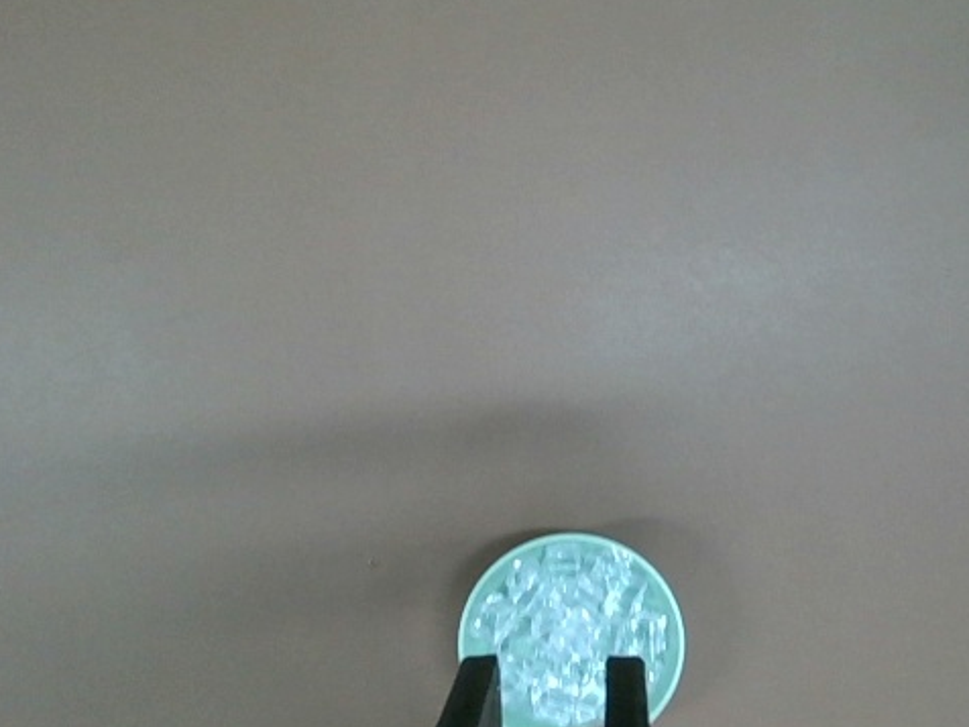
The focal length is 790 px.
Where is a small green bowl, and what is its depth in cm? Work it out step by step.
Pixel: (583, 622)
Endpoints: (458, 651), (679, 613)
Span in pixels = √((679 - 458)² + (651 - 613)²) = 224 px
Real span ≈ 13.4 cm
Depth = focal length · real span / span in pixels = 790 · 13.4 / 224 = 47.3 cm
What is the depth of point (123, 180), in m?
0.490
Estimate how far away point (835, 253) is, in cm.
50.2
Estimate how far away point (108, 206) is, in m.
0.491
